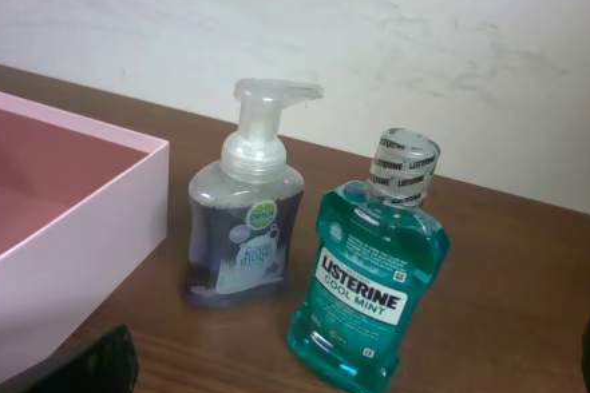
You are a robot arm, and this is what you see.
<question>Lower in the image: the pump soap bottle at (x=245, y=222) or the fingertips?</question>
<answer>In the image, the fingertips appear lower than the pump soap bottle at (x=245, y=222).</answer>
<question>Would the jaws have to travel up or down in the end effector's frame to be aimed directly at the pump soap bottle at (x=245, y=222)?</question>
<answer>In the tool frame, the vertical direction toward the pump soap bottle at (x=245, y=222) is down.</answer>
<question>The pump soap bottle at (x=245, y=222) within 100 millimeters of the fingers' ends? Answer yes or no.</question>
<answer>no</answer>
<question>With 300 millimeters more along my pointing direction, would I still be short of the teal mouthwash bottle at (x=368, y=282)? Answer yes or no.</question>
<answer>no</answer>
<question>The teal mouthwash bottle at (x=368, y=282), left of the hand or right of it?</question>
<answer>Going by the photo, right.</answer>
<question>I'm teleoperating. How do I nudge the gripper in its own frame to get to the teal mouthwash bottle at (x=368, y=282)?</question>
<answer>You'd move 13 millimeters right, 76 millimeters down and 126 millimeters forward.</answer>
